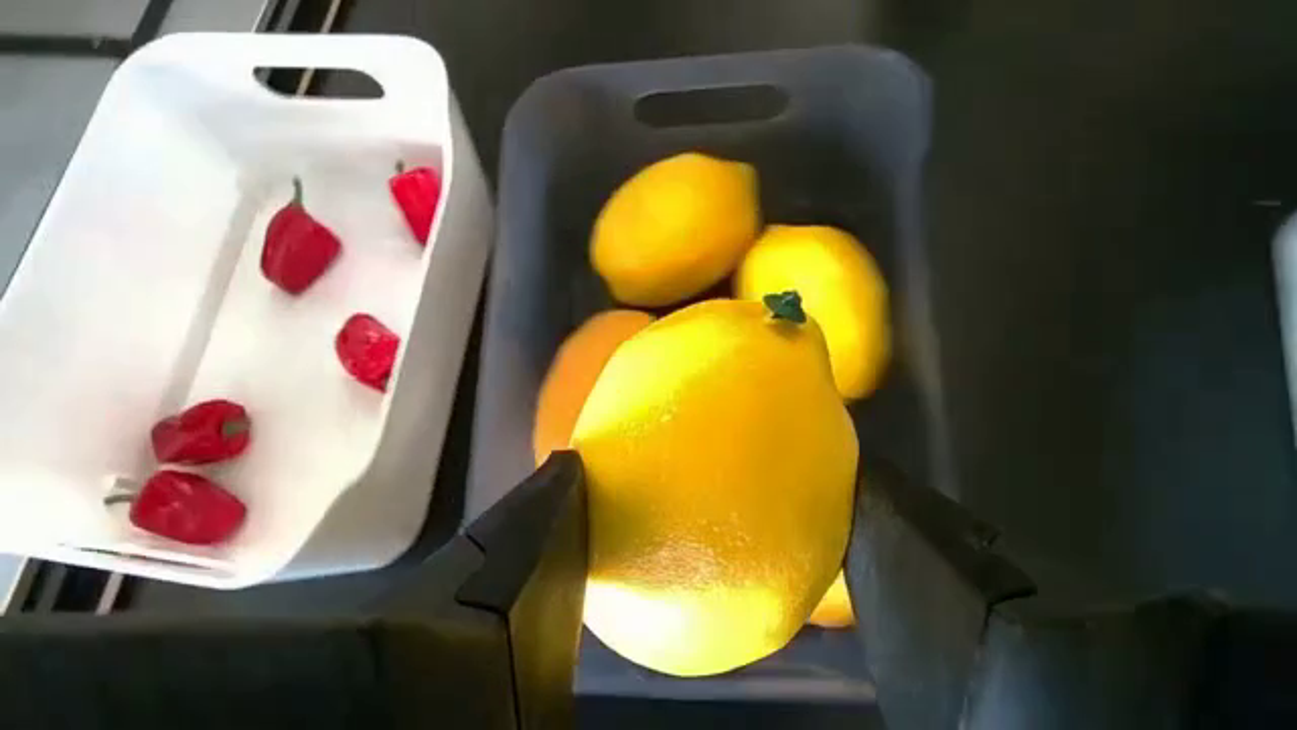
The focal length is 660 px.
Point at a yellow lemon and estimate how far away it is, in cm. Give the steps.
Pixel: (807, 260)
Edge pixels: (762, 234), (888, 355)
Span in the image = √((888 - 762)² + (355 - 234)²) = 175 px
Physical span ≈ 6.1 cm
Distance = focal length × physical span / span in the image = 660 × 6.1 / 175 = 23.0 cm
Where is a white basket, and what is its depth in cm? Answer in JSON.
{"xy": [150, 327], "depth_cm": 27.8}
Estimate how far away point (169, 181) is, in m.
0.28
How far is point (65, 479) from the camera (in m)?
0.24
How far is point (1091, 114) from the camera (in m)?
0.29
